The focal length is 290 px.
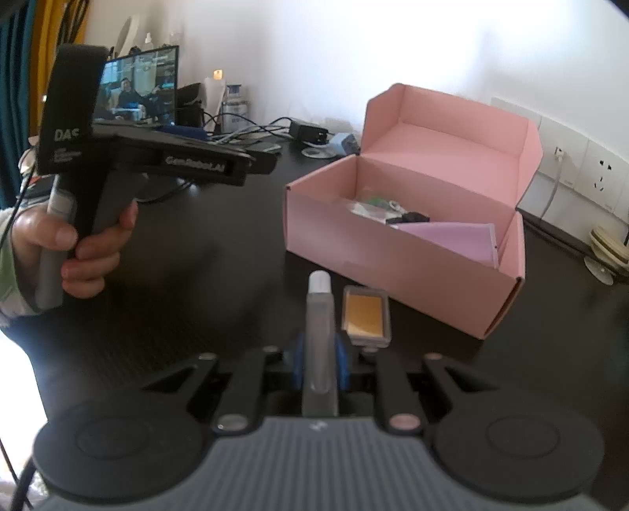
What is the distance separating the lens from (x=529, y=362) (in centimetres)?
16.0

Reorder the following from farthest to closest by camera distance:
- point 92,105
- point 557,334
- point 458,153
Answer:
point 458,153 → point 557,334 → point 92,105

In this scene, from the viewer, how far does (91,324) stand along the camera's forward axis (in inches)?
6.51

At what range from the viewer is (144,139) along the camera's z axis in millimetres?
127

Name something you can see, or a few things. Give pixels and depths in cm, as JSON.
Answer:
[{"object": "monitor", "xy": [137, 88], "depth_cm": 48.8}]

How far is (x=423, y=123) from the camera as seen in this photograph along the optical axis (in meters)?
0.320

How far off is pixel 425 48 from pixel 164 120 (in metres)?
0.565

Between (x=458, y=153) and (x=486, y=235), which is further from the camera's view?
(x=458, y=153)

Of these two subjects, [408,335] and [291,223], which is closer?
[408,335]

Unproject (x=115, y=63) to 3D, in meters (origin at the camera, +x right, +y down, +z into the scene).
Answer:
(-0.480, -0.493, 0.438)

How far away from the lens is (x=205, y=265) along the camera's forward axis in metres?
0.224

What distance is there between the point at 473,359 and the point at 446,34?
0.472m

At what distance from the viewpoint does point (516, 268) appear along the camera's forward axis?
15.1cm

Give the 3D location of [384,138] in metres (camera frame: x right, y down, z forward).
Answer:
(0.078, -0.148, 0.301)

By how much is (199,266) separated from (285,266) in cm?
7.1

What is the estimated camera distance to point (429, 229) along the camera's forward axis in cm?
20.8

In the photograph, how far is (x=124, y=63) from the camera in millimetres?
445

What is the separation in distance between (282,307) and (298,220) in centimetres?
6.8
